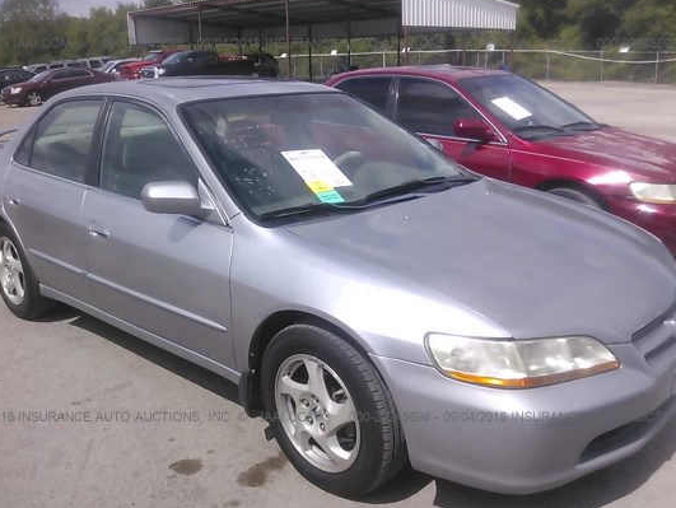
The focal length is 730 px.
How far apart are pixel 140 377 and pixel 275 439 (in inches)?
41.1

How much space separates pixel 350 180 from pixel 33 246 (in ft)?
6.99

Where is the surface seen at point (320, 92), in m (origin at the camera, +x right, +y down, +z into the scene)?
(-0.10, -0.93, 4.17)

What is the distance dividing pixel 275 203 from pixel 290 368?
0.76m

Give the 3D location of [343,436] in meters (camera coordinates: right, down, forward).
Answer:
(0.02, 0.73, 2.91)

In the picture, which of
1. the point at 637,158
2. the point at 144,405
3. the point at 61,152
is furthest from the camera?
the point at 637,158

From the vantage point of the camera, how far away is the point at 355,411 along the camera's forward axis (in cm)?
269

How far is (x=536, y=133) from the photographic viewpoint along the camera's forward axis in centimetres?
588

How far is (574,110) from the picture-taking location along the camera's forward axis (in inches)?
263

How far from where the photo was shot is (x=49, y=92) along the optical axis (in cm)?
2655

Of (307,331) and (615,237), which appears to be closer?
(307,331)

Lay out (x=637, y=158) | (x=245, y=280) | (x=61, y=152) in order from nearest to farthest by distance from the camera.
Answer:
(x=245, y=280)
(x=61, y=152)
(x=637, y=158)

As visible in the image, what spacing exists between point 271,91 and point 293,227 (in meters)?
1.16

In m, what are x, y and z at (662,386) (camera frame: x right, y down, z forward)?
(1.19, 0.48, 2.64)

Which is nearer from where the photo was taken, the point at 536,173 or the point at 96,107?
the point at 96,107

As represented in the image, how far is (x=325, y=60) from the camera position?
40343 mm

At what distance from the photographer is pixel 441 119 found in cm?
623

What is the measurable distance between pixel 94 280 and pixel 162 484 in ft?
4.45

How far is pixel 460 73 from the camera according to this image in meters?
6.47

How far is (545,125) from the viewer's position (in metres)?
6.07

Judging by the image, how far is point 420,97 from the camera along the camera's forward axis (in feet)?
21.1

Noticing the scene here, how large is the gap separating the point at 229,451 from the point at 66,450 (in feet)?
2.47

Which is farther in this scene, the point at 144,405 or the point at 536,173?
the point at 536,173
